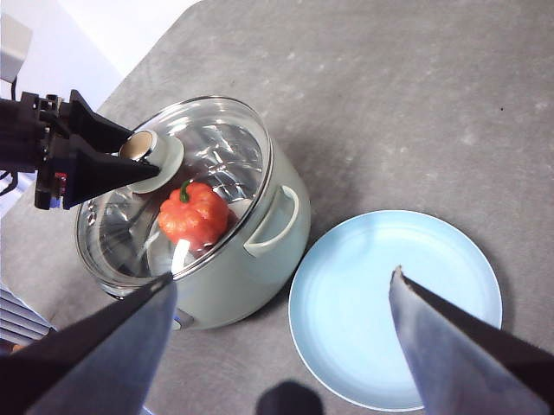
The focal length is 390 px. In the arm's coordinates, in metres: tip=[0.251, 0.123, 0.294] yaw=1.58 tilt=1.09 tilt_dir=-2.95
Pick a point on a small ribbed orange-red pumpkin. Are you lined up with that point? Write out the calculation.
Small ribbed orange-red pumpkin: pixel (192, 215)
Going straight down, the gripper lands: below the image
Gap right in the image ~ -0.165 m
Gap up in the image ~ 0.199 m
Image right, in the arm's axes = (cos(yaw), sin(yaw)) = (cos(1.58), sin(1.58)) = (-0.009, 1.000)
Image up, in the arm's axes = (-sin(yaw), cos(yaw)) = (-1.000, -0.009)
Move = gap right * image right + gap up * image up = -0.165 * (-0.009, 1.000) + 0.199 * (-1.000, -0.009) = (-0.198, -0.167) m
New position = tip + move = (0.251, 0.123) + (-0.198, -0.167) = (0.053, -0.044) m
Length of the move = sqrt((-0.198)**2 + (-0.167)**2) = 0.259 m
Lined up (within 0.02 m)? 0.259 >= 0.02, so no
